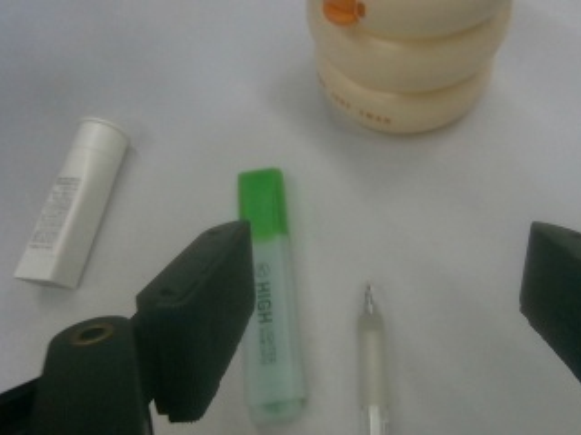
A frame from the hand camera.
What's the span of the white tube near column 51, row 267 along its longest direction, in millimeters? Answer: about 88 mm
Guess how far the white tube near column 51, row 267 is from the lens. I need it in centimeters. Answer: about 18.0 cm
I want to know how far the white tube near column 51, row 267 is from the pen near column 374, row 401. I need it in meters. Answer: about 0.158 m
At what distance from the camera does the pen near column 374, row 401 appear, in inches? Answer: about 6.5 in
